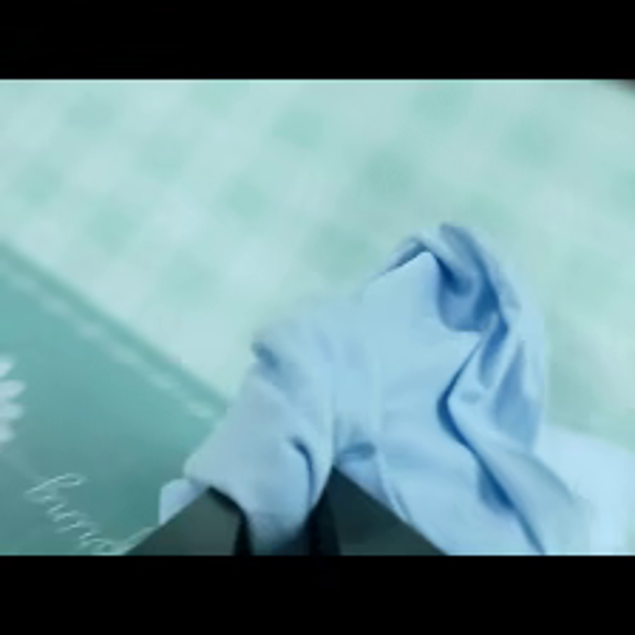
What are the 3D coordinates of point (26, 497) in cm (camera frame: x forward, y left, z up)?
(48.9, 18.7, -10.8)

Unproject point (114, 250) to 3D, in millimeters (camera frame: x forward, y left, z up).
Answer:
(524, 130, 83)

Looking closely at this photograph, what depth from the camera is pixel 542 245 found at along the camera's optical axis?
466 mm

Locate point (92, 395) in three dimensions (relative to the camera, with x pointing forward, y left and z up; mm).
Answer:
(498, 141, -32)

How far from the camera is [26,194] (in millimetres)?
551

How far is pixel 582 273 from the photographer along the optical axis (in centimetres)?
45.6

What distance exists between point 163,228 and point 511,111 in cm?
28.7

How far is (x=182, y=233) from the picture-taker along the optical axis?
51.7cm

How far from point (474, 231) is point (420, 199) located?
0.153 feet

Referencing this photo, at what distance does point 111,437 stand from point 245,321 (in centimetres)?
13.3

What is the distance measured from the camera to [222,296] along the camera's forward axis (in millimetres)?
497

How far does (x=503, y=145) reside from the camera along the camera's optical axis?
19.49 inches

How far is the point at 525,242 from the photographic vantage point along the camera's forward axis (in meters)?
0.469

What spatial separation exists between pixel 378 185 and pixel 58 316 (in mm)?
272

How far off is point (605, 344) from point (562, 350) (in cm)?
2.7

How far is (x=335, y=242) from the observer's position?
1.619 ft

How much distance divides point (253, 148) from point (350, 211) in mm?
99

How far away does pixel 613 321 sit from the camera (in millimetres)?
444
